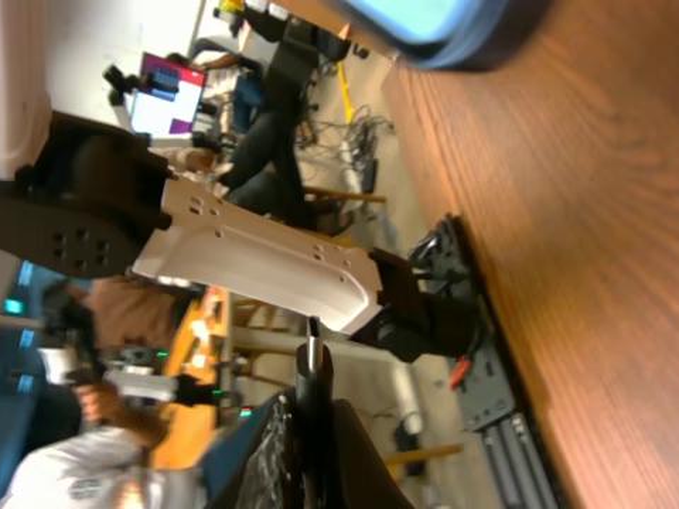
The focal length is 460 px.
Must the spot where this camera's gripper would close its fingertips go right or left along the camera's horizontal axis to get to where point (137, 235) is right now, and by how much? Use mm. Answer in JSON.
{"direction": "left", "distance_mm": 125}

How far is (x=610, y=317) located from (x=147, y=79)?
273.8 cm

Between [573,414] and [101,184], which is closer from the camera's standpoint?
[101,184]

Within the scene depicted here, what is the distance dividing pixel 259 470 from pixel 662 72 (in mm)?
462

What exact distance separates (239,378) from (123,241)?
1.264 m

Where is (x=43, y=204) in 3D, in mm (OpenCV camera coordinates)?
(-168, -28, 252)

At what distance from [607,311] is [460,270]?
161mm

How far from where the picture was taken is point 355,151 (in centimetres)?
297.1

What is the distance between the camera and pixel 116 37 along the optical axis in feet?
11.465

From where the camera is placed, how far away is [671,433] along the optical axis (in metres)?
0.322

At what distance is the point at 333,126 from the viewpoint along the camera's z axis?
3.328 m

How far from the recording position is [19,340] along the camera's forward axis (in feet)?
12.151

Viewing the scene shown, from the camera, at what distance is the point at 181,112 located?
264.7cm

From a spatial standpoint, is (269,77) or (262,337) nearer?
(262,337)

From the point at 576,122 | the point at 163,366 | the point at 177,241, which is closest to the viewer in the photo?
the point at 177,241

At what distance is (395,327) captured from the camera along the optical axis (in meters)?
0.418

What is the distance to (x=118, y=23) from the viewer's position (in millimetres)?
3471

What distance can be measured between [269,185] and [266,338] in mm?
654

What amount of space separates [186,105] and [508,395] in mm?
2657

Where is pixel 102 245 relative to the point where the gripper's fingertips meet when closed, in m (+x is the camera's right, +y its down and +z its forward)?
(-0.146, -0.040, 0.188)

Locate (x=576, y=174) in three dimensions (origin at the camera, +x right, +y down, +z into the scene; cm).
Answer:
(22.2, -7.5, 43.6)

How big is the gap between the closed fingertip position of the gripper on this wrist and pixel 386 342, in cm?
34.5

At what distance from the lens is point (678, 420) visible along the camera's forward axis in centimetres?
32.1

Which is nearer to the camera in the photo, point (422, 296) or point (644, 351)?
point (644, 351)

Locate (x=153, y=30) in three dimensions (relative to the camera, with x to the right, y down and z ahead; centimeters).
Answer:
(-147.6, -178.0, 355.6)

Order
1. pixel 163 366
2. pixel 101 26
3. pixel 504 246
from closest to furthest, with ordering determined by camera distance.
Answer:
pixel 504 246 < pixel 163 366 < pixel 101 26

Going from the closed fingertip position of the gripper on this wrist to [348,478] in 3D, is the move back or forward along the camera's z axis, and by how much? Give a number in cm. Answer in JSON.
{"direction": "back", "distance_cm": 3.4}
